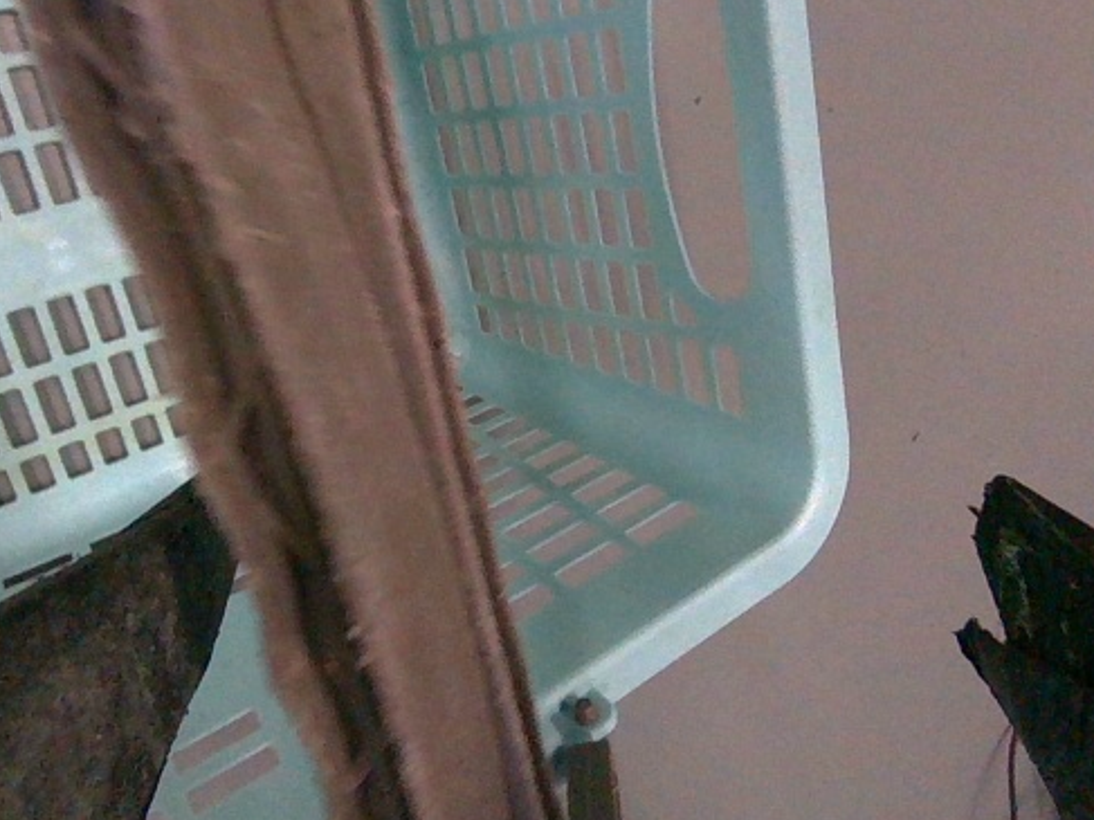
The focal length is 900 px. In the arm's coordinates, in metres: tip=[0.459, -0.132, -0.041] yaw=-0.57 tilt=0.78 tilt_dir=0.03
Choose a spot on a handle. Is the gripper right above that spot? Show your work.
Handle: at (248, 212)
Spot straight below the gripper: (29, 291)
Offset right in the image ≈ -0.044 m (as if seen from straight overhead; perspective puts the point's pixel right of the landing spot)
Offset up in the image ≈ 0.031 m
Image right, in the arm's axes = (cos(yaw), sin(yaw)) = (cos(-0.57), sin(-0.57)) = (0.842, -0.540)
Image up, in the arm's axes = (-sin(yaw), cos(yaw)) = (0.540, 0.842)
Move = offset right · image right + offset up · image up = -0.044 · (0.842, -0.540) + 0.031 · (0.540, 0.842) = (-0.020, 0.050) m
New position = tip + move = (0.459, -0.132) + (-0.020, 0.050) = (0.439, -0.082) m
Length of the move = √((-0.020)² + 0.050²) = 0.054 m
Lined up (within 0.02 m)? 0.054 ≥ 0.02, so no
